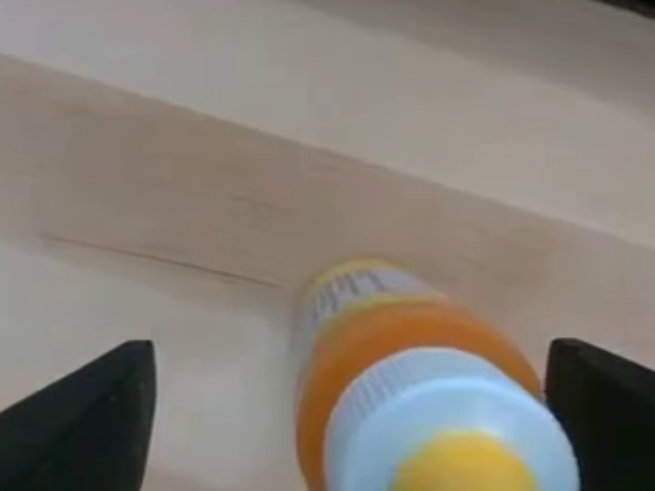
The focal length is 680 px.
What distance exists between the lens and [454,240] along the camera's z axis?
0.169 meters

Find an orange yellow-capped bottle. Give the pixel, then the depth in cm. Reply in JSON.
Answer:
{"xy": [423, 435], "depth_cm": 7.1}

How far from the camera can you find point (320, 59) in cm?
16.5

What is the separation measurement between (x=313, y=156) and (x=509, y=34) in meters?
0.055

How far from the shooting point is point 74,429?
0.073 metres

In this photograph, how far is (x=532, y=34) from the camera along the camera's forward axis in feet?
0.550

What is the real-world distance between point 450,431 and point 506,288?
10.5cm

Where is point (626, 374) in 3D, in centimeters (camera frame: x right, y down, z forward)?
(4.1, 1.8, 9.5)

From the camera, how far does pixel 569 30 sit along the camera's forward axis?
16.8 centimetres

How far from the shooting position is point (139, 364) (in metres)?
0.095

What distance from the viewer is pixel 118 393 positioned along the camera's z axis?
0.085 meters

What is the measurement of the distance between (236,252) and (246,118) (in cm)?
3.3

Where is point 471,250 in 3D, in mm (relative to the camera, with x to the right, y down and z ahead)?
(35, 1, 170)

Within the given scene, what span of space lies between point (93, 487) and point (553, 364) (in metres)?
0.079

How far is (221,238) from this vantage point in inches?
6.56
